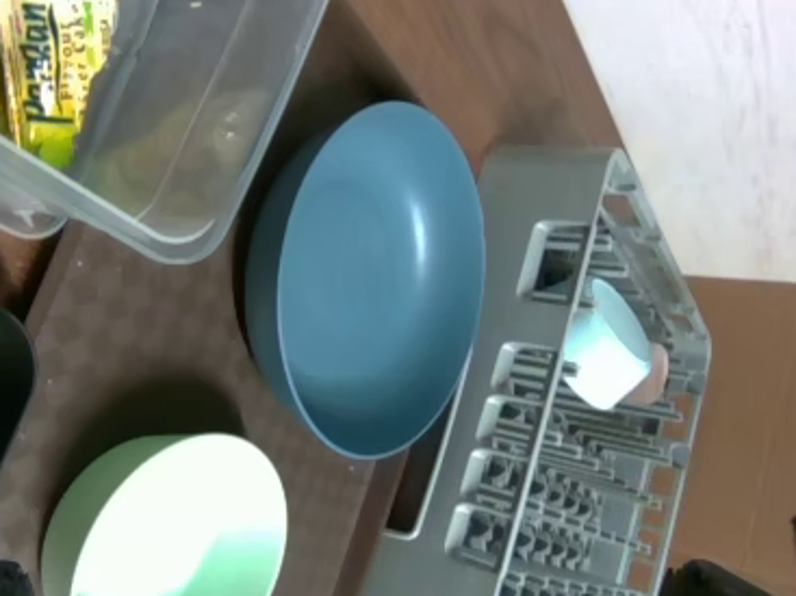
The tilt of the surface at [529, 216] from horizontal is 86°.
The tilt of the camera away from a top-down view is 56°.
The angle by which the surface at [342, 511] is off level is 2°.
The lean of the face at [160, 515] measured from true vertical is 83°.
